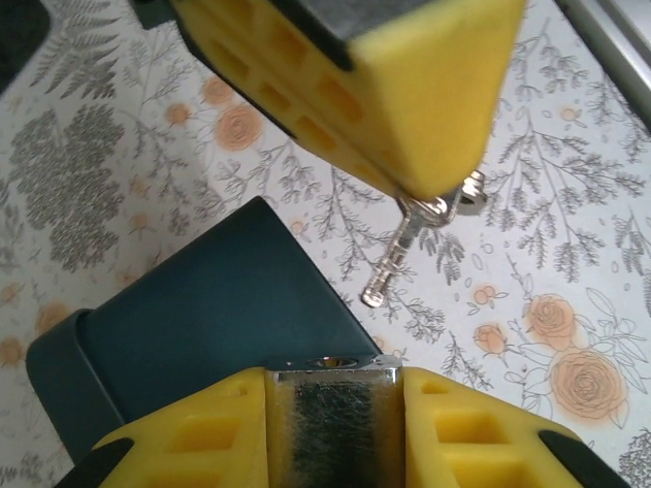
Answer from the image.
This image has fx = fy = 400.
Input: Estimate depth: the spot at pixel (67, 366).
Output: about 9.9 centimetres
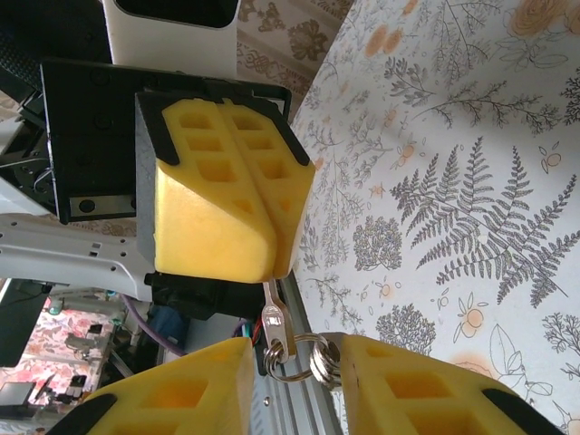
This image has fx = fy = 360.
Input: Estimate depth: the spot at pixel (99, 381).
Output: about 309.5 centimetres
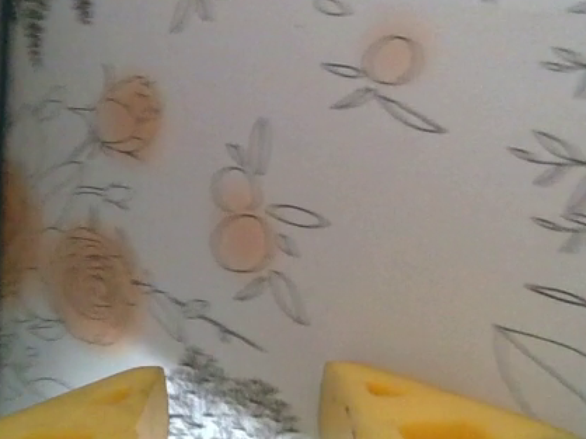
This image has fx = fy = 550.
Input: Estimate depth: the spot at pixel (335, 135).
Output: about 9.4 centimetres
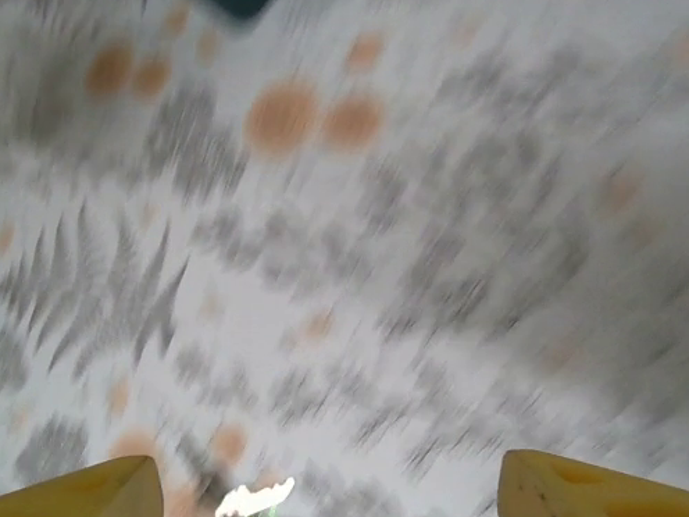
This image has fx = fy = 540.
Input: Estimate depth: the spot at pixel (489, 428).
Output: about 20.3 centimetres
